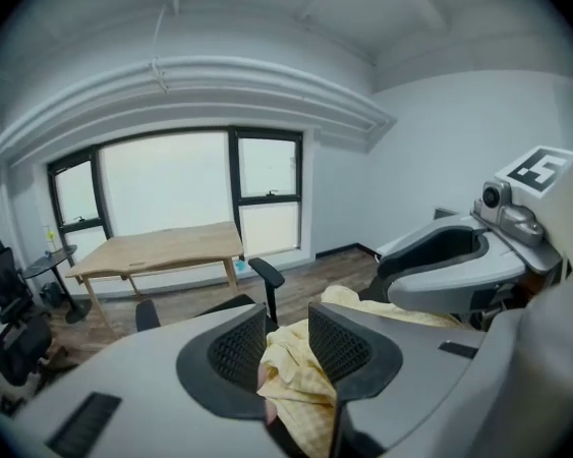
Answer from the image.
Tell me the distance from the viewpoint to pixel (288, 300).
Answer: Roughly 165.0 centimetres.
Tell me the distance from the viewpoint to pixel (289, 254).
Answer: Roughly 238.9 centimetres.
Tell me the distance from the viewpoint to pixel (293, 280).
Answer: Roughly 198.3 centimetres.
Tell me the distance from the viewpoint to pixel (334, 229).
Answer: Roughly 241.9 centimetres.
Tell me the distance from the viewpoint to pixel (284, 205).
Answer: Roughly 224.7 centimetres.
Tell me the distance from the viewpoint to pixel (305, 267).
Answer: Roughly 225.8 centimetres.
